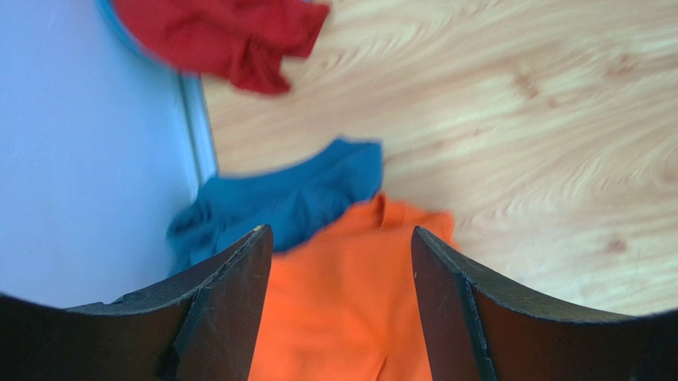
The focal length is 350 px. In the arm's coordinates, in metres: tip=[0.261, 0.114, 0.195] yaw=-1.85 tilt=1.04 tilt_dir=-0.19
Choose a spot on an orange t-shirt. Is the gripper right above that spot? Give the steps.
Orange t-shirt: pixel (350, 309)
Going straight down, the gripper lands at: (368, 242)
Offset right in the image ≈ -0.017 m
Offset up in the image ≈ -0.056 m
Image right, in the arm's axes = (cos(yaw), sin(yaw)) = (cos(-1.85), sin(-1.85)) = (-0.276, -0.961)
Image up, in the arm's axes = (-sin(yaw), cos(yaw)) = (0.961, -0.276)
Move = offset right · image right + offset up · image up = -0.017 · (-0.276, -0.961) + (-0.056) · (0.961, -0.276) = (-0.049, 0.032) m
New position = tip + move = (0.261, 0.114) + (-0.049, 0.032) = (0.212, 0.146) m
Length of the move = √((-0.049)² + 0.032²) = 0.059 m
Lined up (within 0.02 m)? 0.059 ≥ 0.02, so no
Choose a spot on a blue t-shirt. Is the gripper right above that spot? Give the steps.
Blue t-shirt: pixel (294, 199)
Going straight down, the gripper lands at: (368, 242)
Offset right in the image ≈ -0.067 m
Offset up in the image ≈ 0.039 m
Image right, in the arm's axes = (cos(yaw), sin(yaw)) = (cos(-1.85), sin(-1.85)) = (-0.276, -0.961)
Image up, in the arm's axes = (-sin(yaw), cos(yaw)) = (0.961, -0.276)
Move = offset right · image right + offset up · image up = -0.067 · (-0.276, -0.961) + 0.039 · (0.961, -0.276) = (0.056, 0.054) m
New position = tip + move = (0.261, 0.114) + (0.056, 0.054) = (0.317, 0.168) m
Length of the move = √(0.056² + 0.054²) = 0.078 m
Lined up (within 0.02 m)? 0.078 ≥ 0.02, so no
